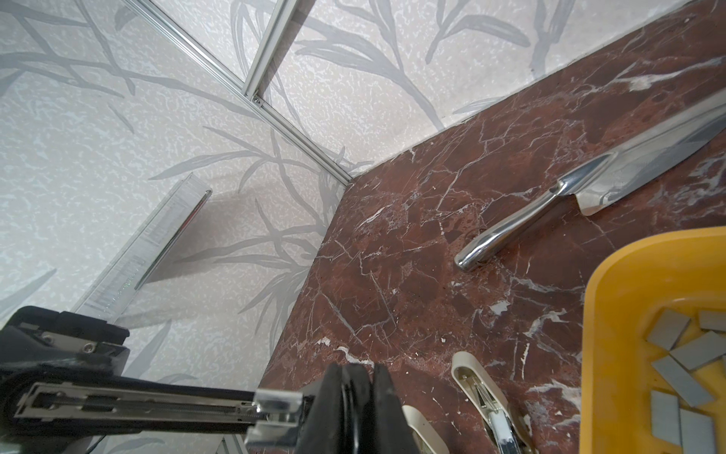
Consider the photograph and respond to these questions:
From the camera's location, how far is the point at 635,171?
24.5 cm

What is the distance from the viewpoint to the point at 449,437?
0.863ft

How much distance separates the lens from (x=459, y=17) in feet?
1.421

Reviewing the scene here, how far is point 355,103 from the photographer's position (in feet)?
2.147

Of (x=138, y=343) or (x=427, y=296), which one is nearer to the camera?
(x=427, y=296)

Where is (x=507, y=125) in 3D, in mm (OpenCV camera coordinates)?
(257, -161, 426)

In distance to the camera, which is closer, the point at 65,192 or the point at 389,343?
the point at 389,343

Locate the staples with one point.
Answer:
(683, 349)

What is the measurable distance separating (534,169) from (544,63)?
0.730ft

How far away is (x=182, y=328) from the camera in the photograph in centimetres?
61.8

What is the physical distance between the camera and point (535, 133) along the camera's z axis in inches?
14.71

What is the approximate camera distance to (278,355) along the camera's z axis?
0.634m

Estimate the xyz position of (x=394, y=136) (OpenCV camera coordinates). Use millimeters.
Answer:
(112, -235, 694)

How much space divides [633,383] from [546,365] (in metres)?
0.058

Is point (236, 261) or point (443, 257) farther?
point (236, 261)

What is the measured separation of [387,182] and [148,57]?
0.668m

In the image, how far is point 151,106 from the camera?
63.5cm

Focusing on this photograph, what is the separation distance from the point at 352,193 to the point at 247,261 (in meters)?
0.359
